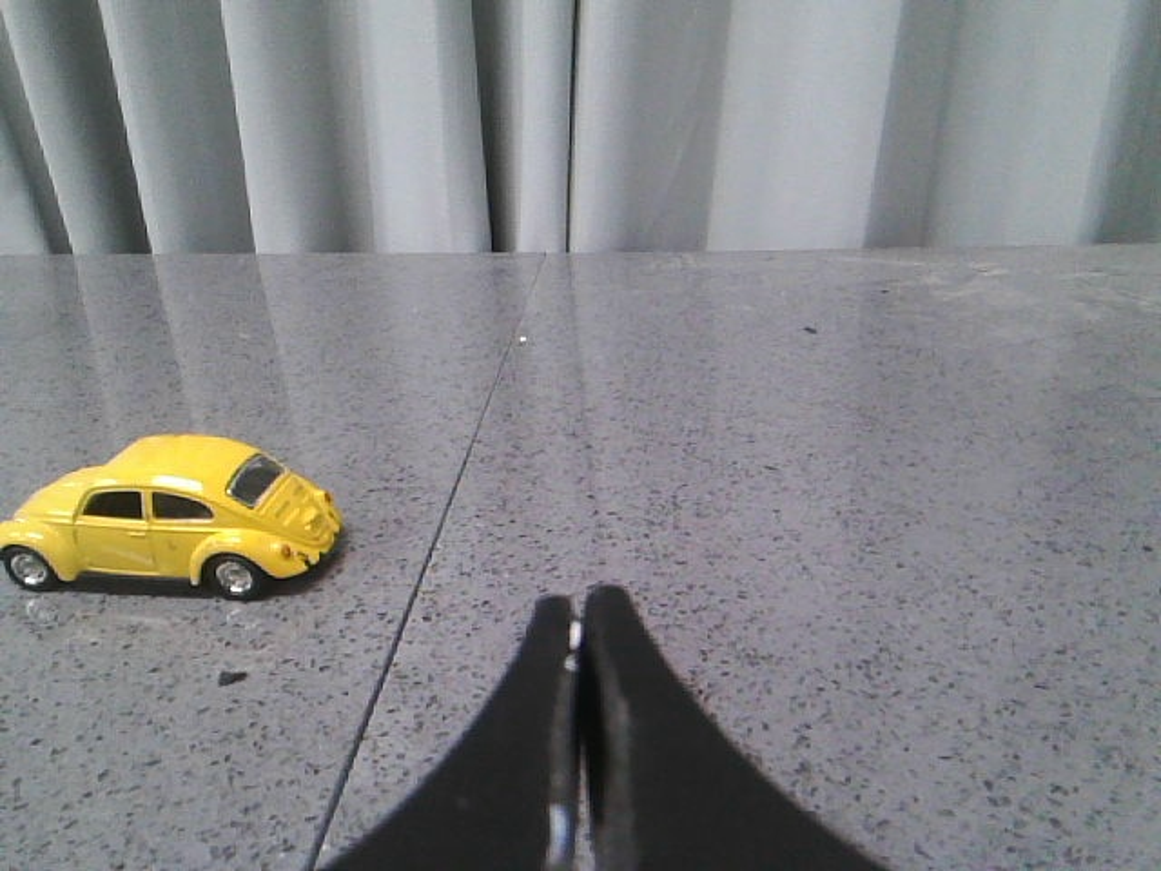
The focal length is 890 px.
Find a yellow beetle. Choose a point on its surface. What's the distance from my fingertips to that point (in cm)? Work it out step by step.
Where the fingertips would meet: pixel (597, 659), depth ≈ 11.7 cm
Yellow beetle: pixel (204, 508), depth ≈ 27.6 cm
Forward = object depth - fingertip depth = 27.6 - 11.7 = 15.9 cm
Right of the fingertips ≈ -11.7 cm
Down from the fingertips ≈ -0.3 cm
Total distance = sqrt(forward^2 + right^2 + down^2) = sqrt(15.9^2 + (-11.7)^2 + (-0.3)^2) = 19.7 cm
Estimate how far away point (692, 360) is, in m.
0.469
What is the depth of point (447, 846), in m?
0.064
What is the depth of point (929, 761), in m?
0.215
